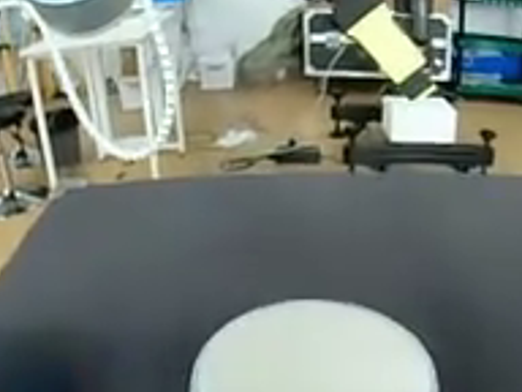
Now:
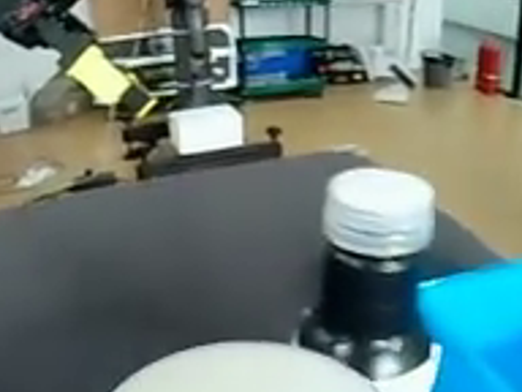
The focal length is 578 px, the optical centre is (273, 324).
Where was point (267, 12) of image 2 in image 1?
[488, 9]
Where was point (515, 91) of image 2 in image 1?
out of view
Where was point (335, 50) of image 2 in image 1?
out of view
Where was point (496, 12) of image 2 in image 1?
out of view
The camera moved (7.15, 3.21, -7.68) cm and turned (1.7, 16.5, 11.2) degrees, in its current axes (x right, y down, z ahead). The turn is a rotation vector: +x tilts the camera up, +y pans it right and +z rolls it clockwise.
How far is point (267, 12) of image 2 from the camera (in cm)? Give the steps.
In image 1: (488, 9)
Lens distortion: too large to triangulate
Depth by eye ≈ 389.1 cm
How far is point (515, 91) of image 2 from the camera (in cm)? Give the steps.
In image 1: out of view, so can't triangulate
Depth by eye ≈ 402.5 cm
